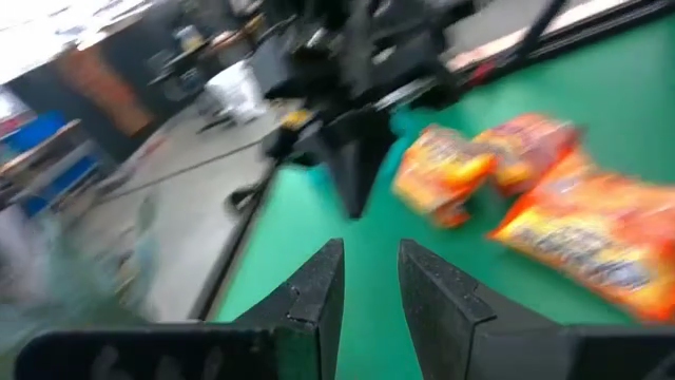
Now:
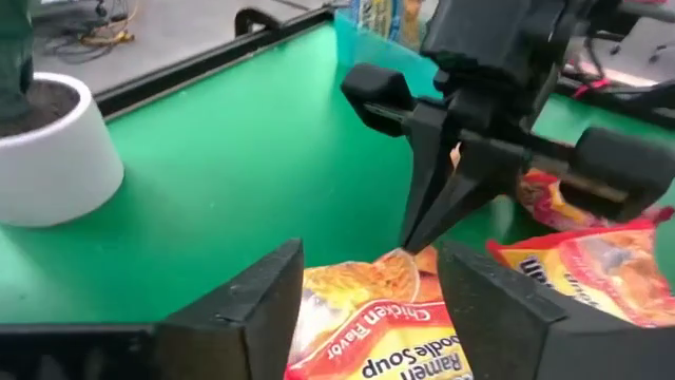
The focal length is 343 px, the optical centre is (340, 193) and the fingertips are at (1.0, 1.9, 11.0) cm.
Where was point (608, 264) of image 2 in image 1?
[567, 191]
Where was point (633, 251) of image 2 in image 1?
[578, 171]
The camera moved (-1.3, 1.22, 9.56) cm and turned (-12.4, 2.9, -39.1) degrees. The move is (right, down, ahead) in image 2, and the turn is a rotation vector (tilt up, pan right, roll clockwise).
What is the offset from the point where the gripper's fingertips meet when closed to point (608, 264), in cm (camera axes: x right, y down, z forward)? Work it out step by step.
In image 1: (567, 191)
Lens distortion: small
Without the rotation = (567, 191) rotated by (12.4, -2.9, 39.1) degrees = (516, 255)
Parallax in x = 516 - 608 = -92 px
Pixels from centre = 516 - 340 = 176 px
Depth = (focal length × move right - pixels from centre × move ahead) / parallax = (343 × (-1.3) - 176 × 9.56) / (-92) = (-445.9 - 1682.56) / (-92) = -2128.46 / (-92) = 23.1 cm
Right of the camera ≈ 18.3 cm
Down from the camera ≈ 4.9 cm
Offset = (right, down, depth) - fingertips = (18.3, 4.9, 23.1) - (1.0, 1.9, 11.0) = (17.3, 3.0, 12.1) cm
Between the fingers? no
